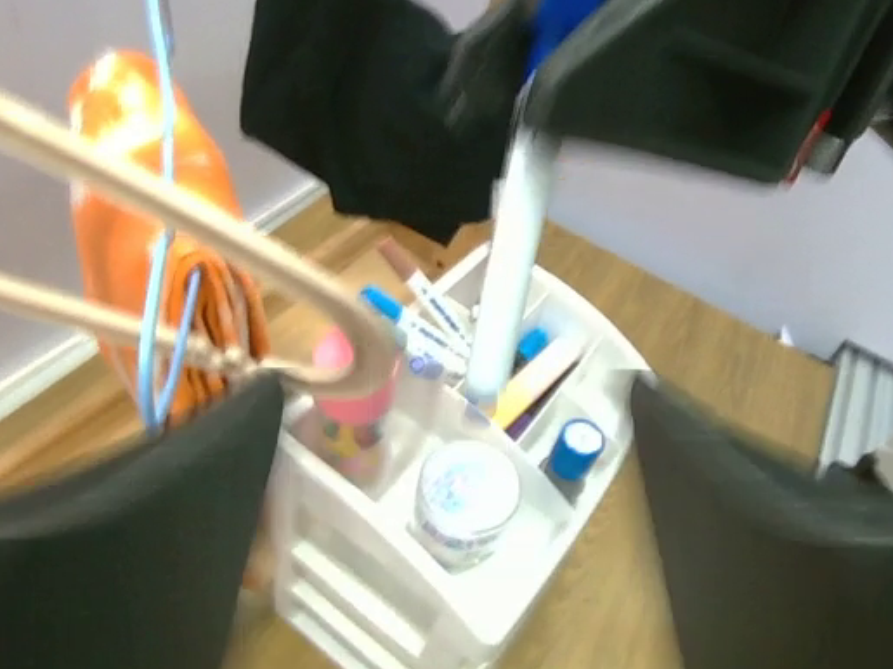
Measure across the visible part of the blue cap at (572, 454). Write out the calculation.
Actual span ≈ 4.0 cm
Opposite edges: (561, 478), (590, 421)
Apparent span = √((590 - 561)² + (478 - 421)²) = 64 px
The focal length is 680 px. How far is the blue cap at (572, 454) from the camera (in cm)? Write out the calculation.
Depth = focal length · actual span / apparent span = 680 · 4.0 / 64 = 42.5 cm
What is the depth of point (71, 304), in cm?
27.2
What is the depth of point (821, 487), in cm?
8.3
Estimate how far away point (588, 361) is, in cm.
50.6
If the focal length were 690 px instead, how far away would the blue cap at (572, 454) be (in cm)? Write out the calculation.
Depth = focal length · actual span / apparent span = 690 · 4.0 / 64 = 43.1 cm
